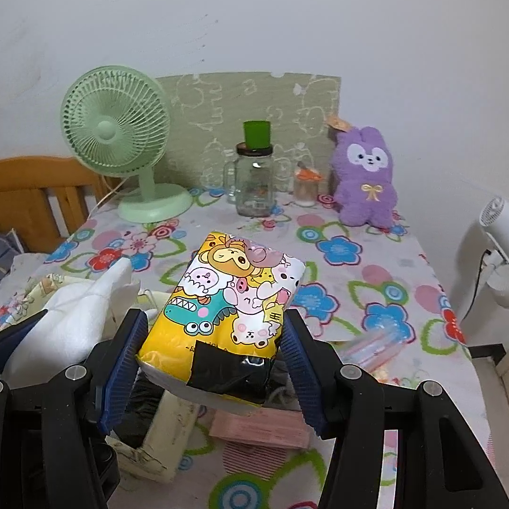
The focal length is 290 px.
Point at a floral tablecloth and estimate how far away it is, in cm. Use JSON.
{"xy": [357, 277], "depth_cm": 40.5}
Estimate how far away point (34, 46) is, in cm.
57.5
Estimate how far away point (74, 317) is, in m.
0.119
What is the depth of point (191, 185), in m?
0.732
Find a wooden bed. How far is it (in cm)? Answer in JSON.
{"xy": [26, 187], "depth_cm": 81.5}
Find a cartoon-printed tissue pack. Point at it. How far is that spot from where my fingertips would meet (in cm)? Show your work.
Where the fingertips would meet: at (215, 322), depth ~ 12.9 cm
Cartoon-printed tissue pack: at (229, 310), depth ~ 11.3 cm
Forward = object depth - fingertip depth = 11.3 - 12.9 = -1.6 cm
Right of the fingertips ~ 0.5 cm
Down from the fingertips ~ -1.0 cm
Total distance = sqrt(forward**2 + right**2 + down**2) = sqrt((-1.6)**2 + 0.5**2 + (-1.0)**2) = 2.0 cm
